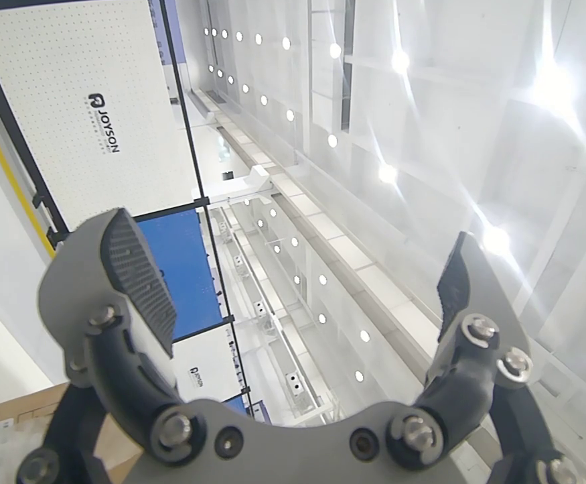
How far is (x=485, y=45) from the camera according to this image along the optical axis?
131.00 inches

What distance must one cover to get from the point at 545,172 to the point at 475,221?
1094 millimetres

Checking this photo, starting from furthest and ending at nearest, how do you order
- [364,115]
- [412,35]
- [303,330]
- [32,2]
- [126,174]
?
1. [303,330]
2. [364,115]
3. [412,35]
4. [126,174]
5. [32,2]

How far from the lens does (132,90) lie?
6.405 feet

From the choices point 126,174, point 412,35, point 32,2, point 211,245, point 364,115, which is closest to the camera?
point 32,2

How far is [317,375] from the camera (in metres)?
6.776

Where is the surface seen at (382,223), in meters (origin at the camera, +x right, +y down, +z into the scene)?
(1.582, -0.325, 5.627)

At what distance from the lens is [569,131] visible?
116.79 inches

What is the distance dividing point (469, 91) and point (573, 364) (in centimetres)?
347.1

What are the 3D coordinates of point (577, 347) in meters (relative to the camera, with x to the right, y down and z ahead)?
(3.245, 1.221, 3.551)

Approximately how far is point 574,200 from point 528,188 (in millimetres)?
519

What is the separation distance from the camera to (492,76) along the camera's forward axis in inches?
133.90

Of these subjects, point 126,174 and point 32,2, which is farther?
point 126,174

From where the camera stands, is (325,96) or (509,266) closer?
(509,266)

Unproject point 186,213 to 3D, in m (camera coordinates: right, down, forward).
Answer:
(-0.854, -0.230, 2.576)

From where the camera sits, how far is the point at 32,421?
332 mm

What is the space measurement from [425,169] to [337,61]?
2.488 meters

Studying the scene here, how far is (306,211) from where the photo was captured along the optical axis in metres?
7.114

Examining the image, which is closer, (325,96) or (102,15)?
(102,15)

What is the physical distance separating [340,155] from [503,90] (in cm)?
316.8

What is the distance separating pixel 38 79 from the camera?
173.6 cm

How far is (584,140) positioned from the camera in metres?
2.878

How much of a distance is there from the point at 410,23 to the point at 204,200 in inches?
144.06
